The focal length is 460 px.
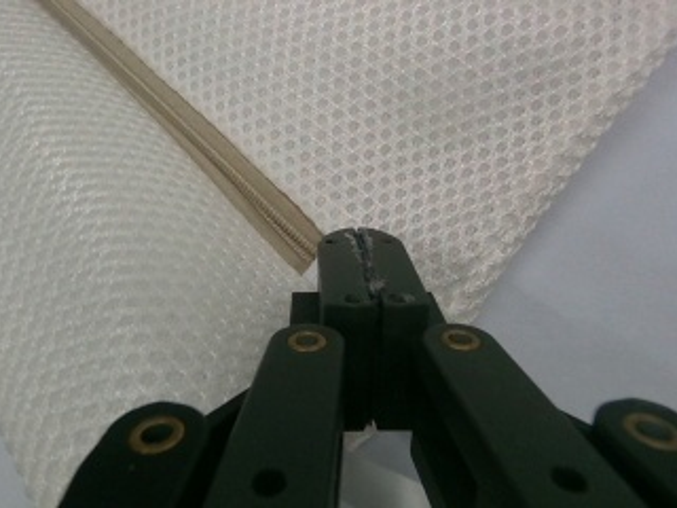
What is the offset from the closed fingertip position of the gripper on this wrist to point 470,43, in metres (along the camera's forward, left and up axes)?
(0.003, -0.026, 0.059)

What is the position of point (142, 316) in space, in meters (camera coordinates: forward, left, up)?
(0.091, 0.039, -0.012)

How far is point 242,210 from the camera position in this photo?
10.7cm

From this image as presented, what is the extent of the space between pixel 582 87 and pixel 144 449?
105mm

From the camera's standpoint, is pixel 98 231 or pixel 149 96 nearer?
pixel 98 231

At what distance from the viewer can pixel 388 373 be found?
2.94 inches

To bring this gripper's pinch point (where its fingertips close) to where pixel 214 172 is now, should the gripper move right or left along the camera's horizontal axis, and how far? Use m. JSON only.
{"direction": "left", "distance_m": 0.037}

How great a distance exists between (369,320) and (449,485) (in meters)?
0.026

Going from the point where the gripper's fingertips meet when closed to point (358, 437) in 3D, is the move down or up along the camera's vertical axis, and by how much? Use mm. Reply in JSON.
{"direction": "down", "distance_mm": 33}

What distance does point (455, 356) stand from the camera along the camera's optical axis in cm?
6.5

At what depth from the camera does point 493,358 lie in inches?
2.56

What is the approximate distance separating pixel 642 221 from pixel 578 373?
40 mm

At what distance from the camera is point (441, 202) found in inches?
3.83

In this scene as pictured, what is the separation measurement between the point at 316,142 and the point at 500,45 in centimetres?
5.1

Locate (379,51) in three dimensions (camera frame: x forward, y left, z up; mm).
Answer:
(111, -10, 49)

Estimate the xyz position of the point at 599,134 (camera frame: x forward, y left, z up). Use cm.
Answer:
(10.4, -5.8, 2.7)

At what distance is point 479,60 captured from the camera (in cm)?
10.7

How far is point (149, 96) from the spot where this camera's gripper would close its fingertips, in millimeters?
79

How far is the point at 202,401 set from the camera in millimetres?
87

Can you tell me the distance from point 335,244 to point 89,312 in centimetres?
5.2

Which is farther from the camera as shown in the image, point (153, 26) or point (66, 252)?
point (153, 26)

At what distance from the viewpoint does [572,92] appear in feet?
0.323

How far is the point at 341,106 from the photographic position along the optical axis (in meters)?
0.107

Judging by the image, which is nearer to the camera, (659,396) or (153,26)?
(659,396)

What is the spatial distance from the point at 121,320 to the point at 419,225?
6.4 cm
